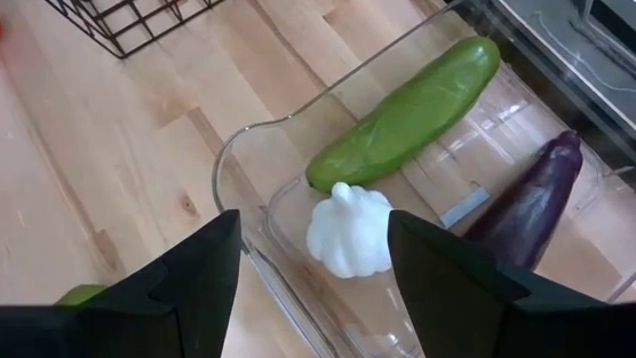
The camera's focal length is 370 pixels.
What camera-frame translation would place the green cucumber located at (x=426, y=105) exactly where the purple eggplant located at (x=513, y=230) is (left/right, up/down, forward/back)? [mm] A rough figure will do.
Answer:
Right: 47 mm / down: 79 mm / back: 19 mm
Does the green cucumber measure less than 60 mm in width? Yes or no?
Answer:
Yes
